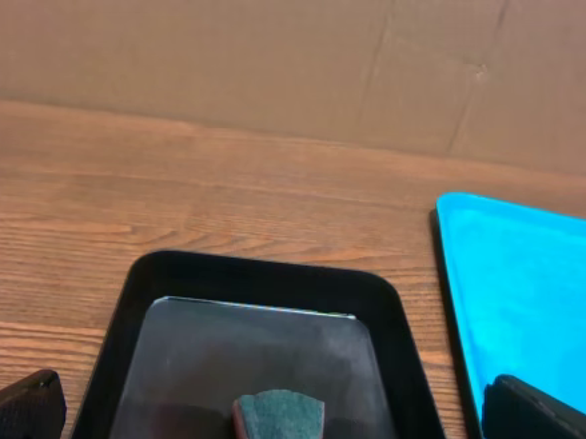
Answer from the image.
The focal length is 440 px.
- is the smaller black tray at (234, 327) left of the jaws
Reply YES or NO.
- YES.
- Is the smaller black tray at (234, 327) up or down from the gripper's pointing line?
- Down.
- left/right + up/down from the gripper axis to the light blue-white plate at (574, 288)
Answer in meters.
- 0.285 meters right, 0.148 meters down.
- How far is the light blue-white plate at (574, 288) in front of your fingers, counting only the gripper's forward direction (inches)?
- 10.9 inches.
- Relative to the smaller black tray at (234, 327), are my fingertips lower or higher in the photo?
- Lower.
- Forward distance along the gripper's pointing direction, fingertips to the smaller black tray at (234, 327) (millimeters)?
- 180 millimeters.
